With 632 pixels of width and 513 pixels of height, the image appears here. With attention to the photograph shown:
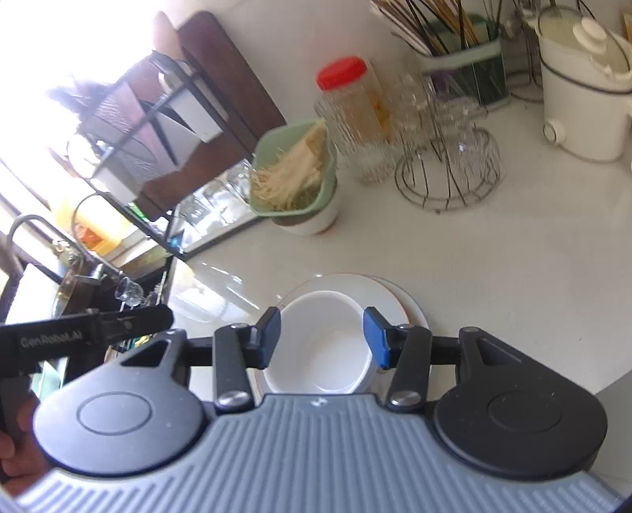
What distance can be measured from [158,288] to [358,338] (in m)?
0.593

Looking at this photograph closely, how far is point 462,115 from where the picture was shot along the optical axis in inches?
11.59

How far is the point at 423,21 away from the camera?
343 mm

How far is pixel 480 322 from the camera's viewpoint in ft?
0.896

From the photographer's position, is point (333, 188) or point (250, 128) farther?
point (250, 128)

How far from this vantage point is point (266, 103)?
1.548 feet

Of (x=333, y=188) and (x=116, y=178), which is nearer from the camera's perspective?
(x=333, y=188)

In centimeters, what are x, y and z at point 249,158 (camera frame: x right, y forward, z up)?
(-11.2, 44.2, 13.3)

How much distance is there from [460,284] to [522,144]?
0.271 metres

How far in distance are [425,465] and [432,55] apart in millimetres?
504

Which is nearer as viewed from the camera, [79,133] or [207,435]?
[207,435]

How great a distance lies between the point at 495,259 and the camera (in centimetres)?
30.3

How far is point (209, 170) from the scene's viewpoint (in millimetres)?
535

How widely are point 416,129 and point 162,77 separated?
0.385m

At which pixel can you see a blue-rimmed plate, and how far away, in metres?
(414, 311), 0.282 metres

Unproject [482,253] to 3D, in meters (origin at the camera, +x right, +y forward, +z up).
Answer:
(0.198, 0.316, -0.015)

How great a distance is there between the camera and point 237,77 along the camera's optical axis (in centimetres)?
43.4

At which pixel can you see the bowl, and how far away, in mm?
[319, 347], 303 mm

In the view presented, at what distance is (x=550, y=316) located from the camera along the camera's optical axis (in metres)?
0.232
